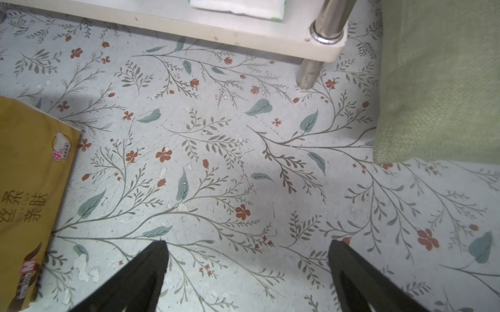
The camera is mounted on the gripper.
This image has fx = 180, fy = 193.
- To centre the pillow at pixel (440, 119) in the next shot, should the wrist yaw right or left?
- right
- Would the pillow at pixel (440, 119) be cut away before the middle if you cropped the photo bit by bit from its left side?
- no
